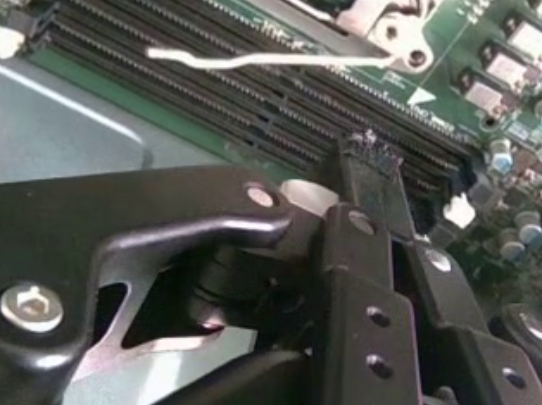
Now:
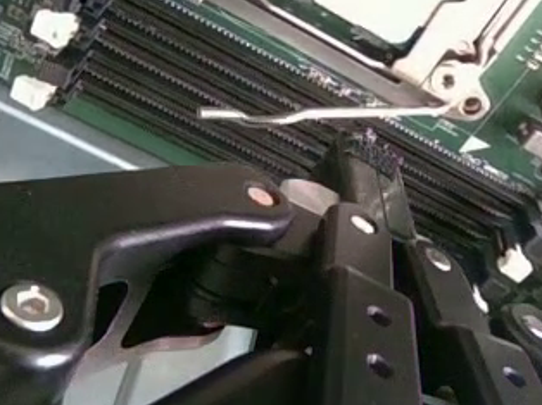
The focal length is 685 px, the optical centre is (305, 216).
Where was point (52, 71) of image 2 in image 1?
[18, 19]
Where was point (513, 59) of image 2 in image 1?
[453, 12]
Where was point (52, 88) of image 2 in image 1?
[21, 37]
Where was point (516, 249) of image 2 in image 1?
[461, 196]
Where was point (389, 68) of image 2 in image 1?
[335, 19]
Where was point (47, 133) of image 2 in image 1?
[18, 83]
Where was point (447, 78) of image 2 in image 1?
[391, 29]
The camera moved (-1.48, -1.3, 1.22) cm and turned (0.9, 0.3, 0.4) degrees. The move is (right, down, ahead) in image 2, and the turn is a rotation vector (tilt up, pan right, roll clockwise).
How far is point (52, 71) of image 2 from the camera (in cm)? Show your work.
In image 1: (18, 19)
Lens distortion: small
Corrected for the turn = (18, 19) rotated by (-0.9, -0.3, -0.4) degrees = (14, 32)
Disparity in y = 32 - 71 = -39 px
Pixels from centre = 32 - 216 = -184 px
Depth = (focal length * move down - pixels from centre * move ahead) / disparity = (685 * (-1.3) - (-184) * 1.22) / (-39) = (-890.5 - (-224.48)) / (-39) = -666.02 / (-39) = 17.1 cm
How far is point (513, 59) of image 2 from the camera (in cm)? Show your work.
In image 1: (453, 12)
Lens distortion: small
Corrected for the turn = (453, 12) rotated by (-0.9, -0.3, -0.4) degrees = (447, 23)
Disparity in x = 447 - 513 = -66 px
Pixels from centre = 447 - 305 = 142 px
Depth = (focal length * move right - pixels from centre * move ahead) / disparity = (685 * (-1.48) - 142 * 1.22) / (-66) = (-1013.8 - 173.24) / (-66) = -1187.04 / (-66) = 18.0 cm
